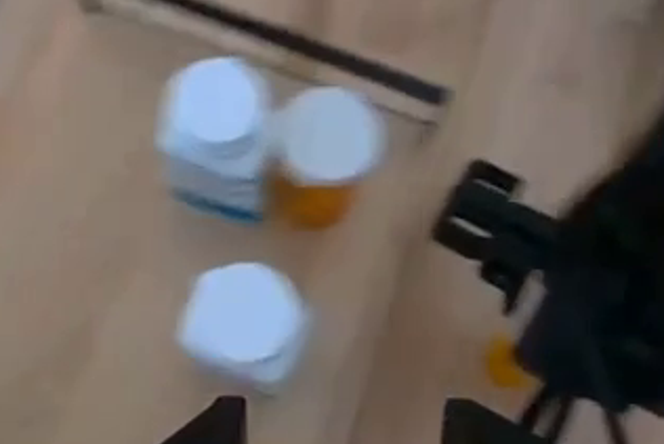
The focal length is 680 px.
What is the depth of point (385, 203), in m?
0.357
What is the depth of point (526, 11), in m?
0.566
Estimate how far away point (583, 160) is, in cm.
53.7
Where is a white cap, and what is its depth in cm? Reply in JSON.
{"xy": [333, 133], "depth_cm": 29.3}
